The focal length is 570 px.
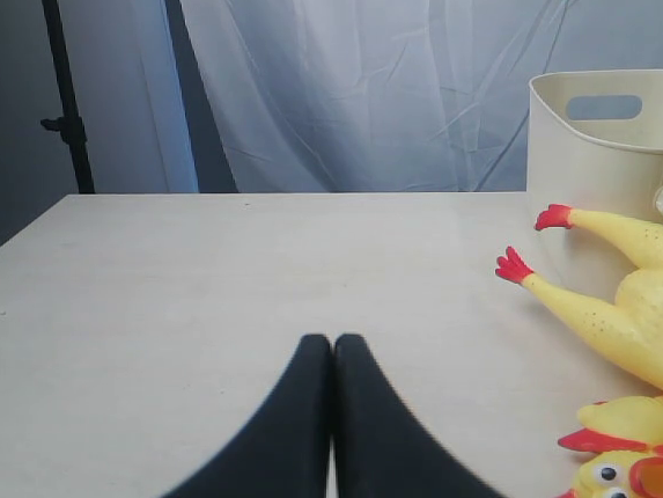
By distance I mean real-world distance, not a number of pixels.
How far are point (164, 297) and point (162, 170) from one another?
2.038 ft

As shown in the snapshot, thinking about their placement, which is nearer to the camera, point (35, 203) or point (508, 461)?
point (508, 461)

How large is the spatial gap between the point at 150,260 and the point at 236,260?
8.8 cm

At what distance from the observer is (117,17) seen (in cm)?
94.3

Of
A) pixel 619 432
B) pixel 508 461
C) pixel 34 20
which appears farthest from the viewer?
pixel 34 20

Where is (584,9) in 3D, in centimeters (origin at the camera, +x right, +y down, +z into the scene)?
(31.8, -30.0, 70.9)

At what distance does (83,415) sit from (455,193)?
463 mm

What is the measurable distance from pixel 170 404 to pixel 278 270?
182 mm

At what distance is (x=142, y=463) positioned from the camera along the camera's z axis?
0.36 m

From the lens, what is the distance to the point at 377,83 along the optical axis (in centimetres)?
80.6

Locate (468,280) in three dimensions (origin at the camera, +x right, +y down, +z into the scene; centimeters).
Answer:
(12.3, 2.8, 51.6)

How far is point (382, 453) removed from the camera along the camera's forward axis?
0.248ft

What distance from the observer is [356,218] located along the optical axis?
640mm

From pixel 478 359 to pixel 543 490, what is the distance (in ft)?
0.36

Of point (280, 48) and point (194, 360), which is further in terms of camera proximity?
point (280, 48)

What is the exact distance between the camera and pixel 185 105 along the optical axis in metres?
1.00

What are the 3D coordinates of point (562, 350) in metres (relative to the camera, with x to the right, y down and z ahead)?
(0.171, 0.074, 0.429)

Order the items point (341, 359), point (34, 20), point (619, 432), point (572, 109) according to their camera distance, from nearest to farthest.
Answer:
point (341, 359), point (619, 432), point (572, 109), point (34, 20)

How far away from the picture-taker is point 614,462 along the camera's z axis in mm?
287

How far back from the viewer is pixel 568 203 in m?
0.45

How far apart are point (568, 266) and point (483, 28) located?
39.8cm

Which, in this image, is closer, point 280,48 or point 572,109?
point 572,109

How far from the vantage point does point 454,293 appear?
19.71 inches
